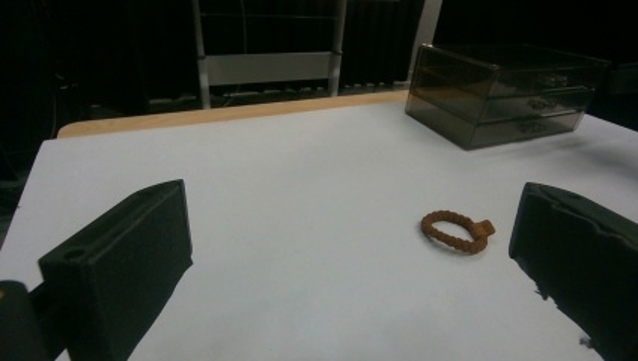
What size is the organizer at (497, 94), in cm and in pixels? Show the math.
Real size ≈ 26.2 cm
Edges: (410, 95), (592, 98)
Size in the image = √((592 − 410)² + (98 − 95)²) = 182 px
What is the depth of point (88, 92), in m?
1.723
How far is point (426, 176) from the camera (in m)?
0.355
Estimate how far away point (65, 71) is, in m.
1.520
